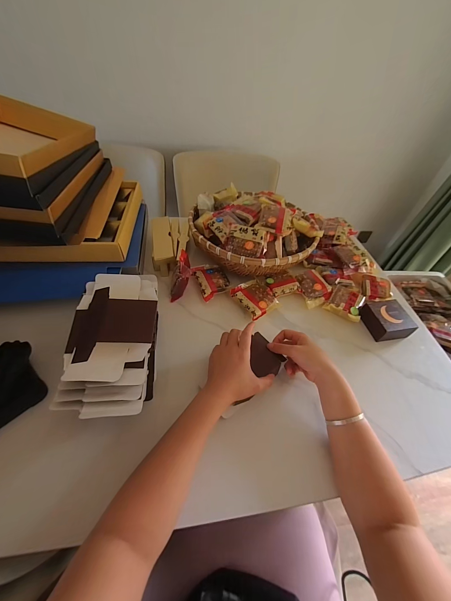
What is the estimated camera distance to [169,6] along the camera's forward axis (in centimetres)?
125.3

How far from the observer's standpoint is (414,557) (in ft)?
0.931

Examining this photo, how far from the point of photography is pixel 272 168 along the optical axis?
1.021m

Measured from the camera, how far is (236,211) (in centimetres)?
66.1

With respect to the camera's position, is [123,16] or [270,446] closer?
[270,446]

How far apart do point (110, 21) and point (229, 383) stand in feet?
6.112

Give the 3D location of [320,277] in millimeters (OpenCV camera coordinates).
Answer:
(249, -59, 651)

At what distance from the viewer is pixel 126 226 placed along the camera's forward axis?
2.012ft

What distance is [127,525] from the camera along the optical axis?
28.9cm

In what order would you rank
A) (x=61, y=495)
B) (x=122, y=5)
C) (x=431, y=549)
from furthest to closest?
(x=122, y=5), (x=61, y=495), (x=431, y=549)

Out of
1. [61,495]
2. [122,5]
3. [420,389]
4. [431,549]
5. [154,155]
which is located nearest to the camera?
[431,549]

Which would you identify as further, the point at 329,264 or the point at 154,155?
the point at 154,155

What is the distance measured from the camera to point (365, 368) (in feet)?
1.767

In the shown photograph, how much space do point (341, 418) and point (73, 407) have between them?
1.371ft

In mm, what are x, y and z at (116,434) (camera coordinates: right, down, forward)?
(-205, 250, 465)

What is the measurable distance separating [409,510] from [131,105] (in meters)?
2.229

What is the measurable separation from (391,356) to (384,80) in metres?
1.632

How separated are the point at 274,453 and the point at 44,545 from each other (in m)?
0.361

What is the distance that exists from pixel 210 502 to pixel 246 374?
19.3cm

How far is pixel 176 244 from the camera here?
672mm

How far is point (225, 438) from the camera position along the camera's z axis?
0.432 metres

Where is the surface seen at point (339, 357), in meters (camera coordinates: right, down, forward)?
(0.256, 0.129, 0.558)

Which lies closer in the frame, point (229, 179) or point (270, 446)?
point (270, 446)
